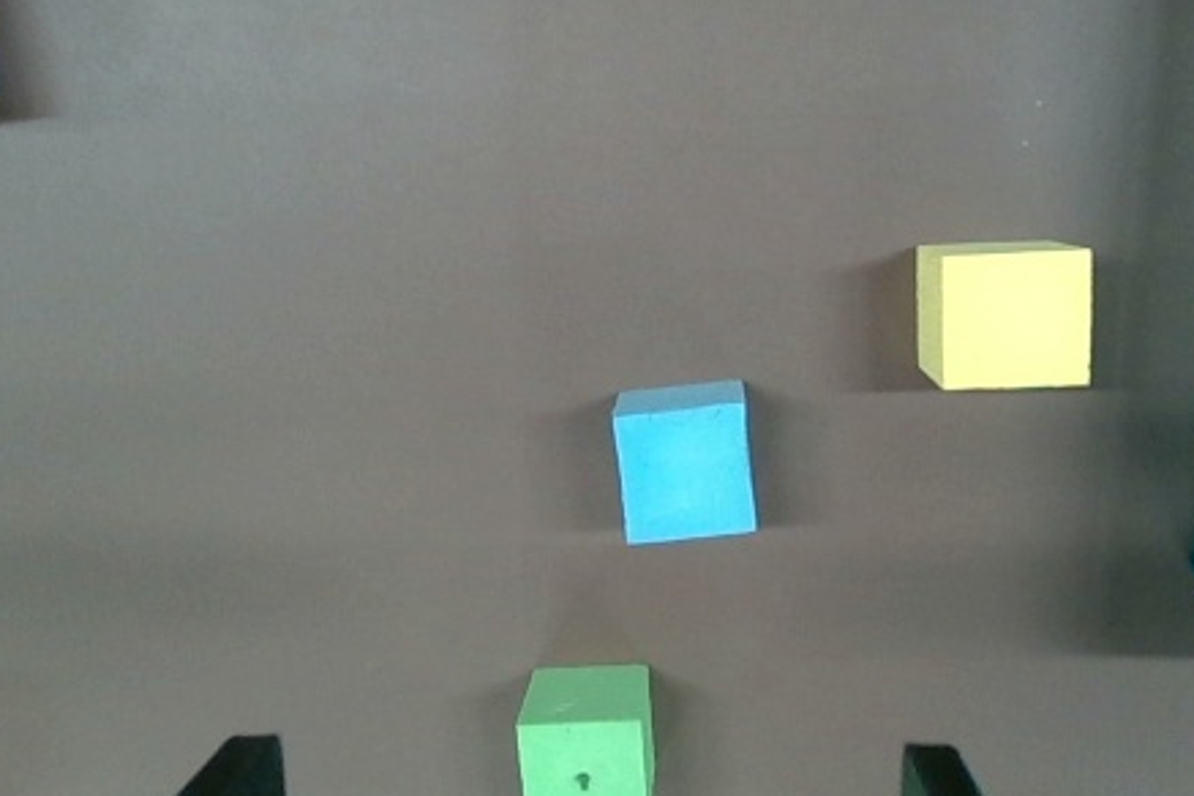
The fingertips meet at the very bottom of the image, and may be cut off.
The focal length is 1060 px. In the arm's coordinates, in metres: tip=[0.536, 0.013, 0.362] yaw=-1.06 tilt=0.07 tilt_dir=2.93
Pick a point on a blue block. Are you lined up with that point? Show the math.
Blue block: pixel (680, 434)
Going straight down, the gripper lands at: (676, 381)
Offset right in the picture ≈ 0.003 m
Offset up in the picture ≈ -0.015 m
Picture right, in the arm's axes = (cos(yaw), sin(yaw)) = (cos(-1.06), sin(-1.06)) = (0.489, -0.872)
Picture up, in the arm's axes = (-sin(yaw), cos(yaw)) = (0.872, 0.489)
Move = offset right × picture right + offset up × picture up = 0.003 × (0.489, -0.872) + (-0.015) × (0.872, 0.489) = (-0.012, -0.010) m
New position = tip + move = (0.536, 0.013) + (-0.012, -0.010) = (0.524, 0.003) m
Length of the move = √((-0.012)² + (-0.010)²) = 0.016 m
Lined up (within 0.02 m)? 0.016 < 0.02, so yes
